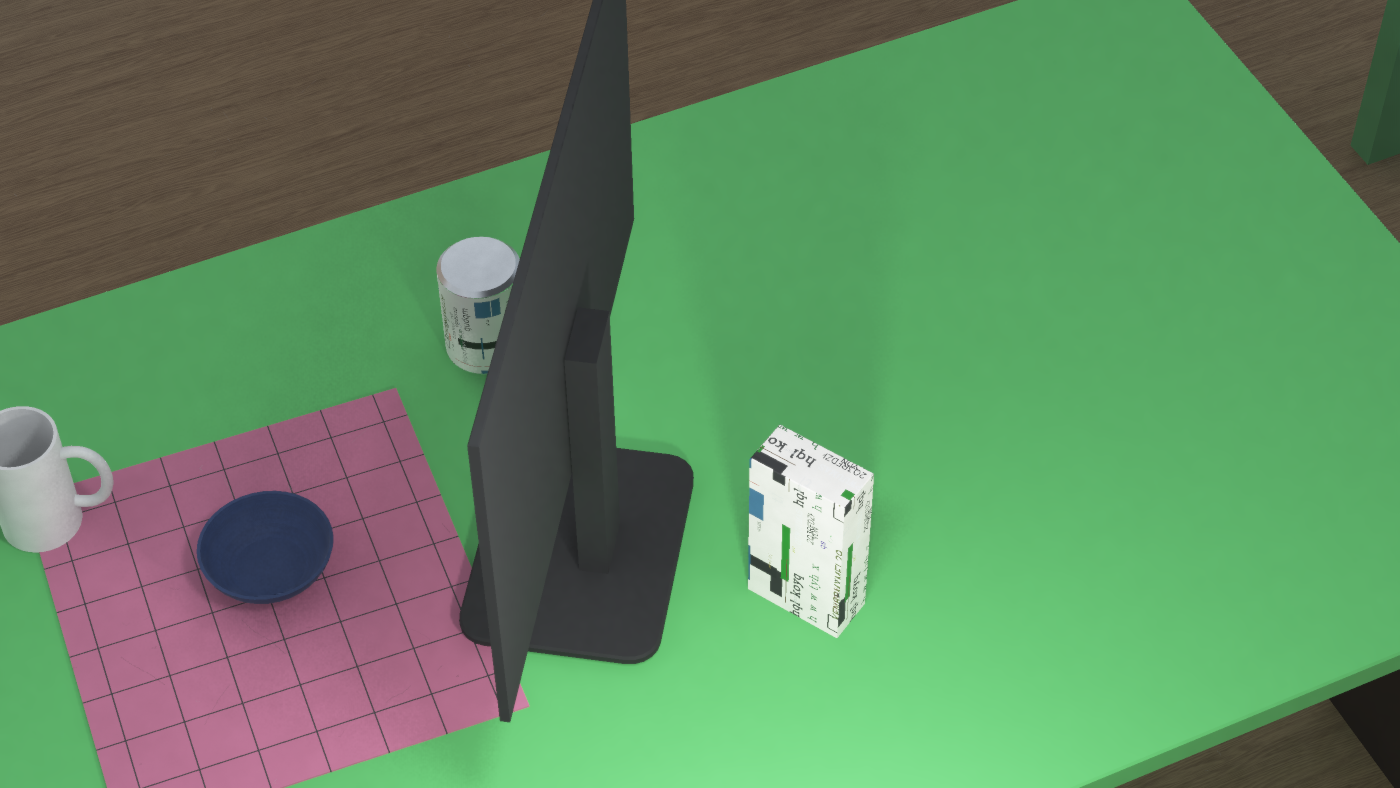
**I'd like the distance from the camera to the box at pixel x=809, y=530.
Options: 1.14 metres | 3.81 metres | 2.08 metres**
2.08 metres

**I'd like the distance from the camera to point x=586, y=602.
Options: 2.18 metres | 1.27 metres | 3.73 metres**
2.18 metres

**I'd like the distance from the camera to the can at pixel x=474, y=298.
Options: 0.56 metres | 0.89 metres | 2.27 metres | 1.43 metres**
2.27 metres

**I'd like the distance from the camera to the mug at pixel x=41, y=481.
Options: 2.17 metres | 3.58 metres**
2.17 metres

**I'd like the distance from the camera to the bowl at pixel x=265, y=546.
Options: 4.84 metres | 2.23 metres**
2.23 metres

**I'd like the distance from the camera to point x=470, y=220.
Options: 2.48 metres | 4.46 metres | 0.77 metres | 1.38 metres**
2.48 metres

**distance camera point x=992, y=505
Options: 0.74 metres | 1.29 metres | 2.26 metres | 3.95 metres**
2.26 metres

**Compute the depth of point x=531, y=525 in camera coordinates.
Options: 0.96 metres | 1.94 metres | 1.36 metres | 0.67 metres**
1.94 metres

